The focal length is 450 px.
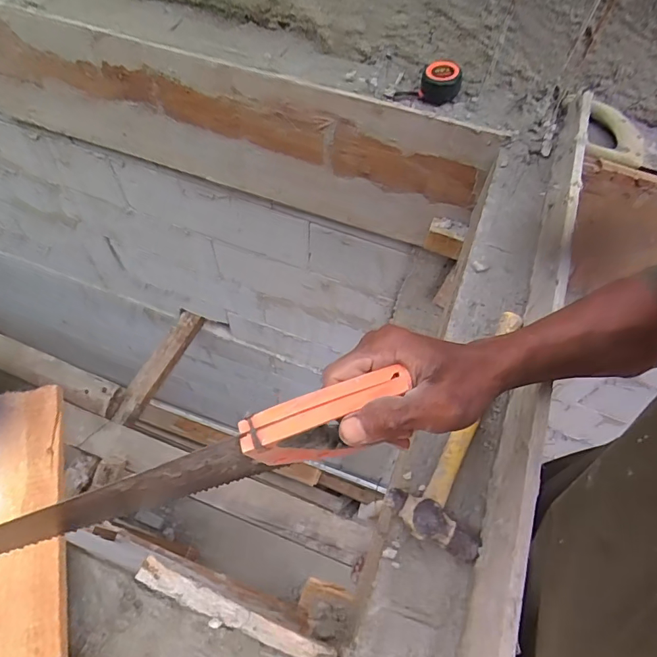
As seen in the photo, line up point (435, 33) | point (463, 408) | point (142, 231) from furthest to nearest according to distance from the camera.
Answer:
point (142, 231) > point (435, 33) > point (463, 408)

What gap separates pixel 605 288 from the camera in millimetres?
405

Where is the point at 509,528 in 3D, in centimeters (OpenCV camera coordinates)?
(14.9, 16.4, 36.6)

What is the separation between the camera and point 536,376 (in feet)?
1.188

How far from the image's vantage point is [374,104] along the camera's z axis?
83.7 centimetres

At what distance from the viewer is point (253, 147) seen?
0.989m

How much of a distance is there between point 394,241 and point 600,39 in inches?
21.02

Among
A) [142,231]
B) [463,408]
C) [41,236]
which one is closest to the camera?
[463,408]

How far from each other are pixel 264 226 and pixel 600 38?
83.0cm

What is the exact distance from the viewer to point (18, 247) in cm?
200.3

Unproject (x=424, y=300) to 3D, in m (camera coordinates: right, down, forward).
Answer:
(0.272, -0.079, 1.256)

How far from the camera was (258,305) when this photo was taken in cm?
162.5

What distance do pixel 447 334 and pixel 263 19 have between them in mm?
771

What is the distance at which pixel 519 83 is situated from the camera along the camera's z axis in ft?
2.857

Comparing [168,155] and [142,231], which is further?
[142,231]

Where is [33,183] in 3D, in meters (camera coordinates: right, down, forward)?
(-0.999, -0.490, 1.511)

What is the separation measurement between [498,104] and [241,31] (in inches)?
20.91

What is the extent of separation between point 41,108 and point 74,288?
48.52 inches

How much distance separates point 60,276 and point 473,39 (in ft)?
6.613

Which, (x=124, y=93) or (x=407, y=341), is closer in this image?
(x=407, y=341)

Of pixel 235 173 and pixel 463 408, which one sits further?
pixel 235 173

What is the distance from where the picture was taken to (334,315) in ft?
4.885

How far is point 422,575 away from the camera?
43.2 centimetres
